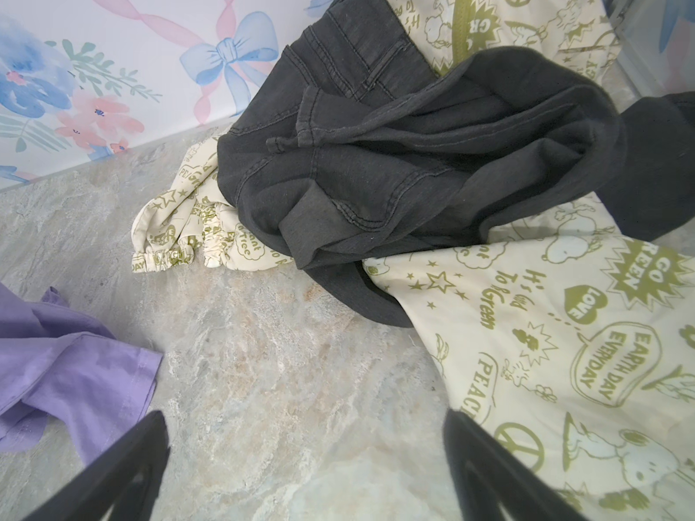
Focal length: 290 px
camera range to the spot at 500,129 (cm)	25.7
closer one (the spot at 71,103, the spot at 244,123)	spot at 244,123
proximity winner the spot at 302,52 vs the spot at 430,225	spot at 430,225
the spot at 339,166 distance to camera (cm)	27.8
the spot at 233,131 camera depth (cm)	33.2
